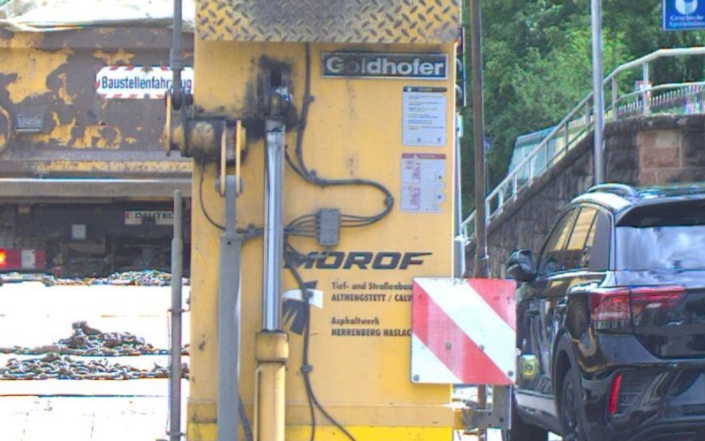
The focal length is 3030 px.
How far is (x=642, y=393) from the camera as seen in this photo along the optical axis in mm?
14574

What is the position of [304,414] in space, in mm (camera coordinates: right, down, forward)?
(-130, 518, 8141)

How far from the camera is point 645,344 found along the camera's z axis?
14490 mm

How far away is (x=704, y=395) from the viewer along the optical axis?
14521 mm

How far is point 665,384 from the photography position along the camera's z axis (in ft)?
47.4

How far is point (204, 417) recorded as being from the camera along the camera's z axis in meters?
9.52

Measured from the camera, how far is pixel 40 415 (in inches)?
376

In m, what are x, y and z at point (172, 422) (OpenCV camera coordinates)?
(-0.56, 0.62, 9.34)

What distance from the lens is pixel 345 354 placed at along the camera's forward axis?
325 inches

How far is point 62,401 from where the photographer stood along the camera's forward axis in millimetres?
9984

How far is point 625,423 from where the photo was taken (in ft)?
47.0
